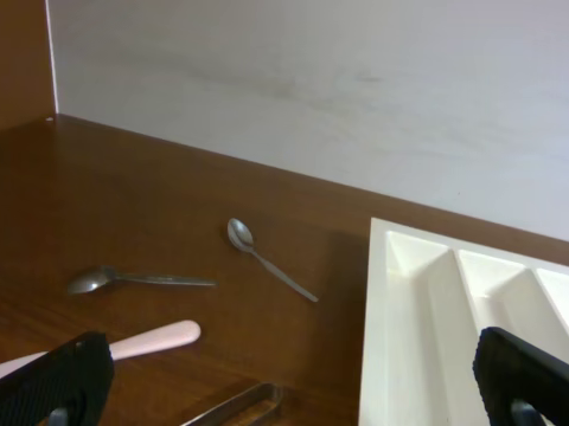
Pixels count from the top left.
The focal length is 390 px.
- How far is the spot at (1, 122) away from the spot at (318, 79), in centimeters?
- About 50.7 centimeters apart.
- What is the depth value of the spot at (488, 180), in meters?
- Somewhere near 0.551 meters.
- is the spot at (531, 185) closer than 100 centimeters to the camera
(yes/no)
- Yes
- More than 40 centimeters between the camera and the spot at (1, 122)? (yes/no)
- Yes
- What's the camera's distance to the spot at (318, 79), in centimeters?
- The spot at (318, 79) sits about 56.3 centimeters away.
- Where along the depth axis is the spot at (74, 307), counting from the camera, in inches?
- The camera is 12.7 inches from the spot at (74, 307).
